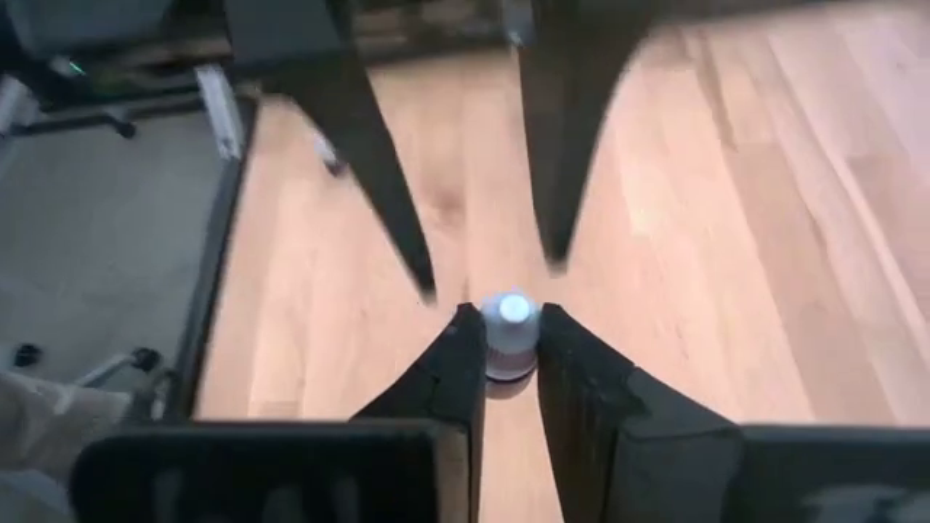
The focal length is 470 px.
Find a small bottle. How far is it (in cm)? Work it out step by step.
Position in the image: (509, 311)
Endpoints: (510, 294), (510, 381)
Apparent size = 381 - 294 = 87 px
Actual size ~ 2.0 cm
Distance = focal length * actual size / apparent size = 470 * 2.0 / 87 = 10.8 cm
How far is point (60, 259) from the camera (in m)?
1.597
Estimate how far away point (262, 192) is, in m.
0.486
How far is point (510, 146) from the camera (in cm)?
46.2
